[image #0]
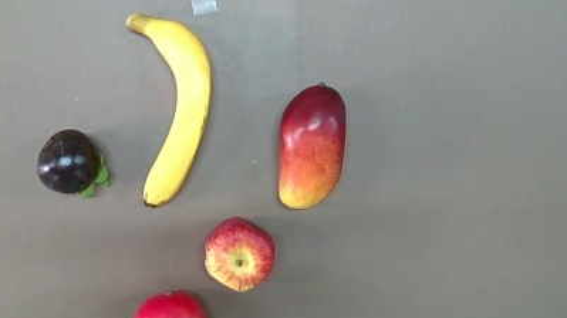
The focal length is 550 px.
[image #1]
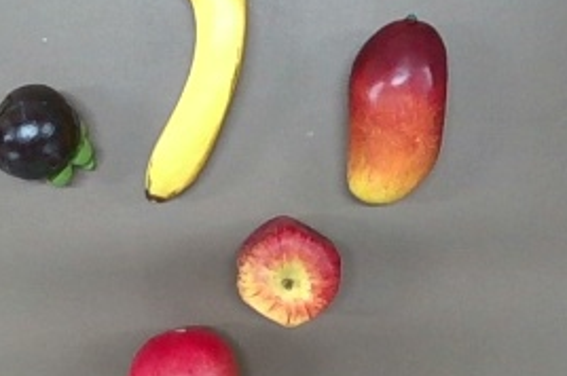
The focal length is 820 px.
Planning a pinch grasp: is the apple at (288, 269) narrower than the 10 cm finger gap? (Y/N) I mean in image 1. Y
